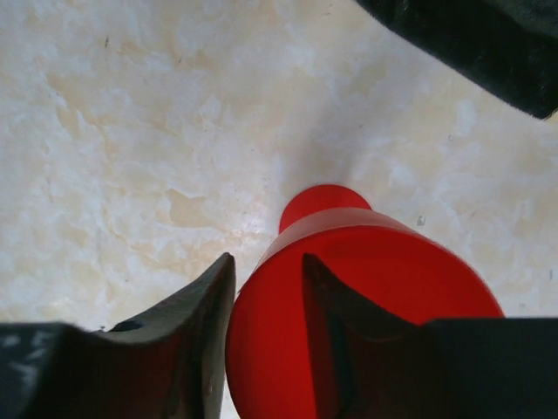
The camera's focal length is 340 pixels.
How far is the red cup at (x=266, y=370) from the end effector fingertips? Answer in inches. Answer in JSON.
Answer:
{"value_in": 1.8}
